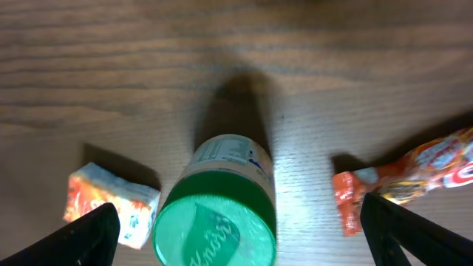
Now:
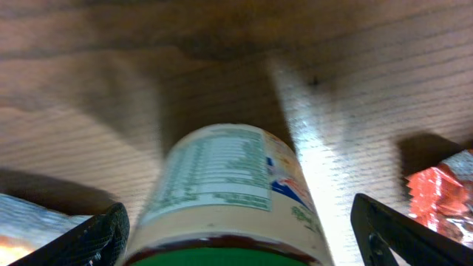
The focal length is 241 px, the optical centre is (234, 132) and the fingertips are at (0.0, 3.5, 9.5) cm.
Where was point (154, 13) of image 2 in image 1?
[204, 74]
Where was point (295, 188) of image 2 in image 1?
[262, 165]
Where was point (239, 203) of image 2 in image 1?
[233, 163]
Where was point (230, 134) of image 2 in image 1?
[233, 138]
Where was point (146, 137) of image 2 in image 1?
[187, 138]
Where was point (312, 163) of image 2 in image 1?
[281, 165]
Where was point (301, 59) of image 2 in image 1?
[275, 104]
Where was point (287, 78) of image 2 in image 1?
[268, 114]
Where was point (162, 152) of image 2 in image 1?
[194, 148]
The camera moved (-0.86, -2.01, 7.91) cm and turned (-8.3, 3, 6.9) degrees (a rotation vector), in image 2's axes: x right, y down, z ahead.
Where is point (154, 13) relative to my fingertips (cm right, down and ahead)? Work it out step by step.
Same point in image 1: (204, 74)
Lens distortion: small
Corrected for the turn = (204, 74) rotated by (8.3, -3, -6.9) degrees = (180, 40)
Parallax in y = 40 - 13 = 27 px
Pixels from centre = 40 - 132 = -92 px
Depth = (focal length × move down - pixels from centre × move ahead) / parallax = (241 × (-2.01) - (-92) × 7.91) / 27 = (-484.41 - (-727.72)) / 27 = 243.31 / 27 = 9.0 cm
Right of the camera = (x - centre x) × depth / focal length = (154 - 234) × 9.0 / 241 = -3.0 cm
Down from the camera = (y - centre y) × depth / focal length = (13 - 132) × 9.0 / 241 = -4.4 cm
Offset = (right, down, depth) - fingertips = (-3.0, -4.4, 9.0) - (0.0, 3.5, 9.5) = (-3.0, -7.9, -0.5) cm
If I closed now, would that point be between the fingertips? no
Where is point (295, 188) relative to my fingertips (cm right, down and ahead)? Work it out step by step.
Same point in image 1: (262, 165)
Lens distortion: small
Corrected for the turn = (262, 165) rotated by (8.3, -3, -6.9) degrees = (251, 127)
Parallax in y = 127 - 188 = -61 px
Pixels from centre = 127 - 132 = -5 px
Depth = (focal length × move down - pixels from centre × move ahead) / parallax = (241 × (-2.01) - (-5) × 7.91) / (-61) = (-484.41 - (-39.55)) / (-61) = -444.86 / (-61) = 7.3 cm
Right of the camera = (x - centre x) × depth / focal length = (295 - 234) × 7.3 / 241 = 1.8 cm
Down from the camera = (y - centre y) × depth / focal length = (188 - 132) × 7.3 / 241 = 1.7 cm
Offset = (right, down, depth) - fingertips = (1.8, 1.7, 7.3) - (0.0, 3.5, 9.5) = (1.8, -1.8, -2.2) cm
If I closed now, would that point be between the fingertips? no
